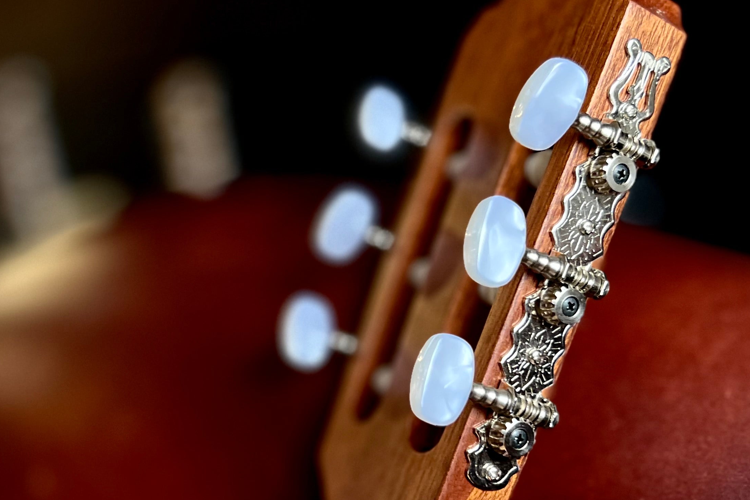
Length of the shiny metal hardware at (564, 271) (longest side) (inches)? Round it. Number only.
=> 4
